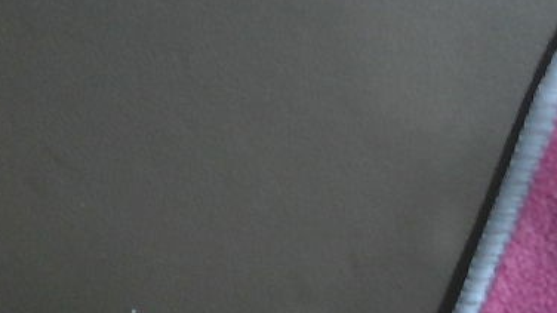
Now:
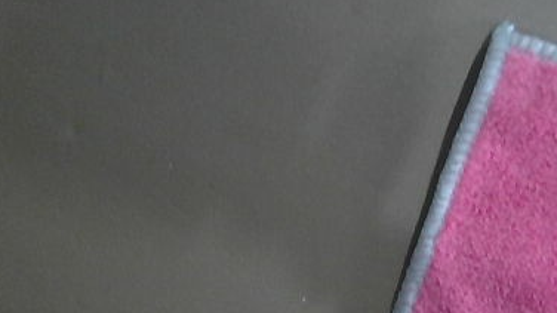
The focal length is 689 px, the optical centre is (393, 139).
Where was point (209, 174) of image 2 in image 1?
out of view
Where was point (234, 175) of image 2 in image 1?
out of view
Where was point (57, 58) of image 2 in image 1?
out of view
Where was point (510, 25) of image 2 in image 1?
out of view
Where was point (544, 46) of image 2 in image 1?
out of view
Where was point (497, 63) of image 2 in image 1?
out of view
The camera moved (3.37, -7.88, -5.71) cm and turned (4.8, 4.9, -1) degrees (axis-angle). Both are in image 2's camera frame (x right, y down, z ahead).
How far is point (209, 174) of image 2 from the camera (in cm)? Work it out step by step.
Match in image 1: out of view, so can't triangulate
Estimated depth ≈ 21.0 cm
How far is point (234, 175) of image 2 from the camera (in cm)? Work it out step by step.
Match in image 1: out of view, so can't triangulate
Estimated depth ≈ 21.1 cm
